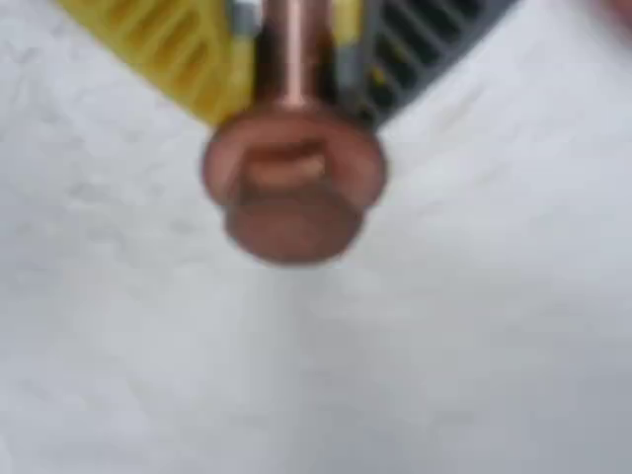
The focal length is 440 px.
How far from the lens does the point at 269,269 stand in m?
0.163

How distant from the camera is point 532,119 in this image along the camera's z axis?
13.7 centimetres

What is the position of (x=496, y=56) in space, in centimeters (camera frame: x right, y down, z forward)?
(5.3, -5.3, 13.1)

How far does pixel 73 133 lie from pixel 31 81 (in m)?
0.019

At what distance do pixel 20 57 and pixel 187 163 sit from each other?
0.059 metres

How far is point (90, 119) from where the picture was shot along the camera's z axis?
144 millimetres

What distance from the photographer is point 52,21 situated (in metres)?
0.133

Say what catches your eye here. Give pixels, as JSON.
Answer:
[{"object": "bolt", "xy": [293, 188]}]

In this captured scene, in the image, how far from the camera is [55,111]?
14.4 cm

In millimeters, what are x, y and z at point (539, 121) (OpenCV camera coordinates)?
(69, -35, 138)

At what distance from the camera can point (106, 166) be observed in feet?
0.493

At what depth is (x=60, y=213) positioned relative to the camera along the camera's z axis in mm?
158

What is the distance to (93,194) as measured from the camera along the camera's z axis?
15.5 cm
